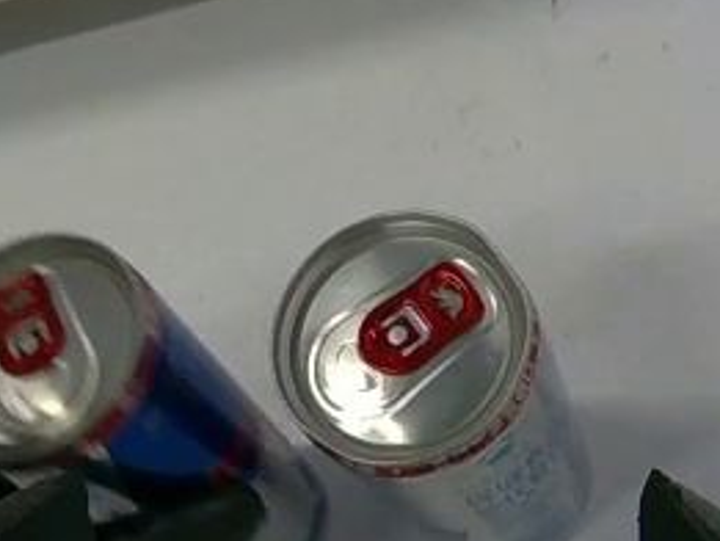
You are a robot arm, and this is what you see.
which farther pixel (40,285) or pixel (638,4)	pixel (638,4)
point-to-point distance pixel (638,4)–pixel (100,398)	25 centimeters
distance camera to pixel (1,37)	45 centimeters
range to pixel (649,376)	33 centimeters
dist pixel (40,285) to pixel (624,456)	18 centimeters
